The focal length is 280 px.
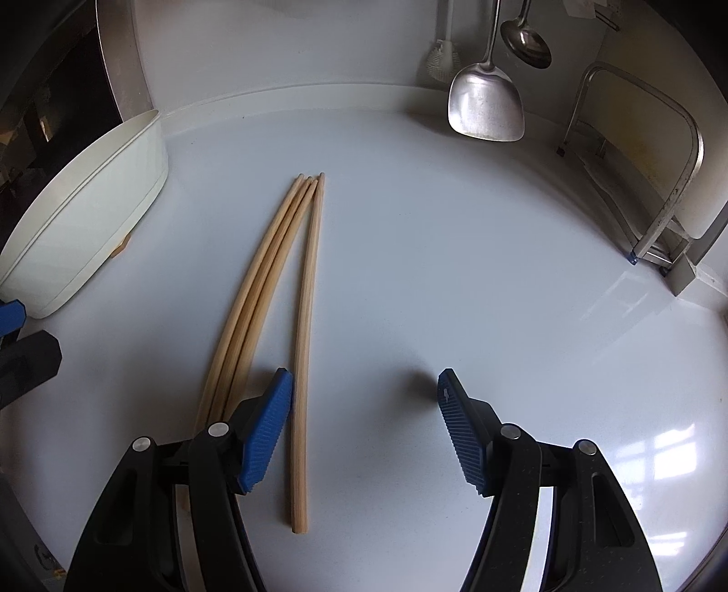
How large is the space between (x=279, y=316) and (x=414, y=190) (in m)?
0.140

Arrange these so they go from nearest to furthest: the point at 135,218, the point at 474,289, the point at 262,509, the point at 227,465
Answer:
the point at 227,465
the point at 262,509
the point at 474,289
the point at 135,218

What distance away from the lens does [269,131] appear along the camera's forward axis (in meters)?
0.278

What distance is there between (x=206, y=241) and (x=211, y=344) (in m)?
0.086

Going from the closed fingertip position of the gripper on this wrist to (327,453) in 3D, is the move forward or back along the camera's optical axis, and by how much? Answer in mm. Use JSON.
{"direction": "back", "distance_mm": 23}

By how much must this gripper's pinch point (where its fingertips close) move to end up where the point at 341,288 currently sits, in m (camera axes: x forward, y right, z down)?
(0.022, -0.014, -0.048)

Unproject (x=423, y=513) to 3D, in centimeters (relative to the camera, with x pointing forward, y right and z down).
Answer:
(9.1, 2.4, 8.5)

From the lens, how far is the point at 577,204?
0.211 metres

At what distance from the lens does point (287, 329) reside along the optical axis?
0.137m

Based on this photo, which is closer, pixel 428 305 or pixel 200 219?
pixel 428 305

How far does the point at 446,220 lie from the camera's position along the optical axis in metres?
0.183

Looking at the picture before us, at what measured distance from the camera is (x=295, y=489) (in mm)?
95

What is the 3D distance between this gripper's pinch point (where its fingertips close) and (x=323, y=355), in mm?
26

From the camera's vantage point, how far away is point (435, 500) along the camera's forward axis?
0.094 meters

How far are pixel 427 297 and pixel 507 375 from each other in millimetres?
59

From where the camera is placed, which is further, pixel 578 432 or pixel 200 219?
pixel 200 219

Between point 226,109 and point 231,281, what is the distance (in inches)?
14.01

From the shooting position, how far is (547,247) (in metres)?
0.173

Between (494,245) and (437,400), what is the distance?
0.113m

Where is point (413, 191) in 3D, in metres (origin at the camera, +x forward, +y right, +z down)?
(0.200, 0.037, -0.091)

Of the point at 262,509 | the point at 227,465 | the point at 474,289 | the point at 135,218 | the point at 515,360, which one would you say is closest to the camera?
the point at 227,465

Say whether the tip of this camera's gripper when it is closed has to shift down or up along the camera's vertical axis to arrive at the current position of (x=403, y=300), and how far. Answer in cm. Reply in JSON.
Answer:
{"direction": "up", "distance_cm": 4.1}

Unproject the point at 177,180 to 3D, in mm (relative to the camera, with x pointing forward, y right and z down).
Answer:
(229, -206, -141)

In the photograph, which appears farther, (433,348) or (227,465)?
(433,348)

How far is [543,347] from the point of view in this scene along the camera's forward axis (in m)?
0.131

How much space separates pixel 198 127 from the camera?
1.060 feet

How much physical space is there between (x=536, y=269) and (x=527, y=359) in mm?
70
